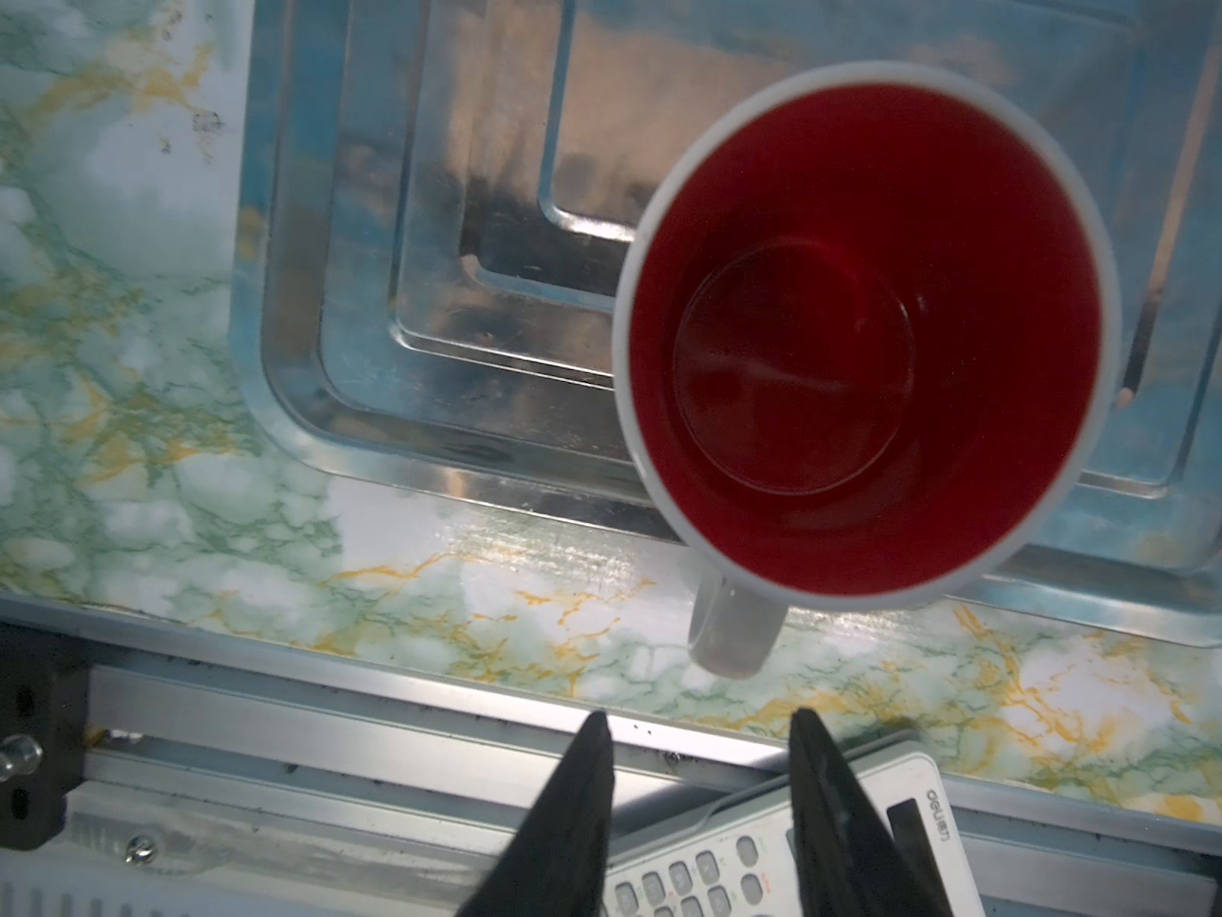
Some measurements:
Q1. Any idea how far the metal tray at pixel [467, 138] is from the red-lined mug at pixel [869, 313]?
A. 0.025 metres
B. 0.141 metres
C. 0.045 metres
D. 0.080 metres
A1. B.

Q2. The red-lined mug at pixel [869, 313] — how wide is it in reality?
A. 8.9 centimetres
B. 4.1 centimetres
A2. A.

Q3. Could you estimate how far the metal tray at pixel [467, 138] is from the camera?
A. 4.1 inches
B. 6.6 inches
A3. B.

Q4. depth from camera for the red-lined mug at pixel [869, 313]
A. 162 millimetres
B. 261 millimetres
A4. A.

